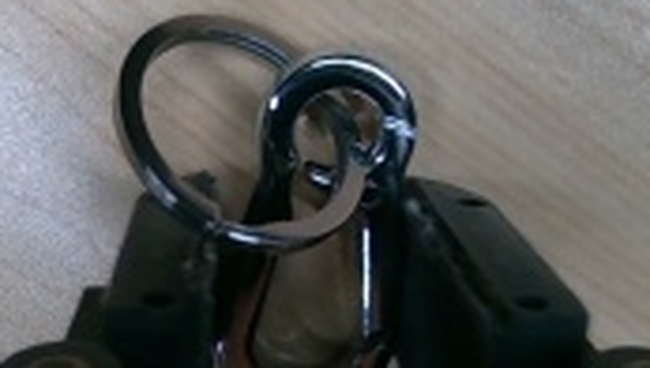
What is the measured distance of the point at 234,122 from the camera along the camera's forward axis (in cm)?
9.5

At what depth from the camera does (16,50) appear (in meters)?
0.097

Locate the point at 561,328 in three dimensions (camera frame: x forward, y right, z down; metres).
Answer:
(0.072, 0.020, 0.012)

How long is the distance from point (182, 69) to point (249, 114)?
0.037 ft

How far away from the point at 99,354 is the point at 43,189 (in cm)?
3.7

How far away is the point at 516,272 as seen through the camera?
0.252ft

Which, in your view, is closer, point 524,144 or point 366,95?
point 366,95

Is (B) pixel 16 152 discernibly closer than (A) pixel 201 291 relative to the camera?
No

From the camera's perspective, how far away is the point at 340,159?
86 mm

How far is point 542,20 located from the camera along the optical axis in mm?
102

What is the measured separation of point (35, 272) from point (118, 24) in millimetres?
34

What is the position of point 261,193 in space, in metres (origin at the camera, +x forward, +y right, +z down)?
(0.087, -0.007, 0.001)

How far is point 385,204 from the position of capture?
3.45 inches

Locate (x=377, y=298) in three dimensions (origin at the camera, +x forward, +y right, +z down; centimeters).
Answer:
(9.1, 0.6, 1.3)

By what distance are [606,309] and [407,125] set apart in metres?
0.047

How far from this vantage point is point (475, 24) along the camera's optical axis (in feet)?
0.334

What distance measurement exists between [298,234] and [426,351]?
0.059 ft

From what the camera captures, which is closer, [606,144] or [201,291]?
[201,291]

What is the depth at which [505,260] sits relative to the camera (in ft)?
0.257

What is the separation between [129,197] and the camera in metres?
0.103

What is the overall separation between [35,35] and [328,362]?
0.055 metres
